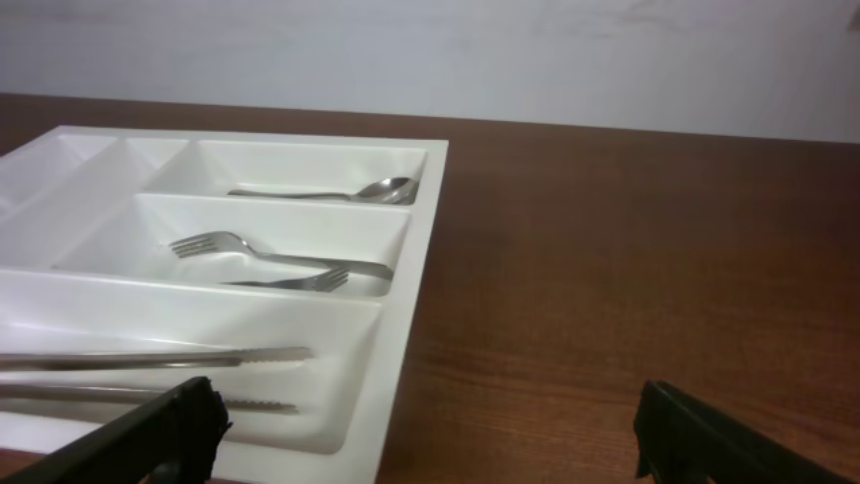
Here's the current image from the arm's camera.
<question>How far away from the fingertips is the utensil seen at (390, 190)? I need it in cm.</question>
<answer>37 centimetres</answer>
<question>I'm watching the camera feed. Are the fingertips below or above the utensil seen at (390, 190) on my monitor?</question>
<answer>below</answer>
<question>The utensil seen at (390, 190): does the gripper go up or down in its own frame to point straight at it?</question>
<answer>down</answer>
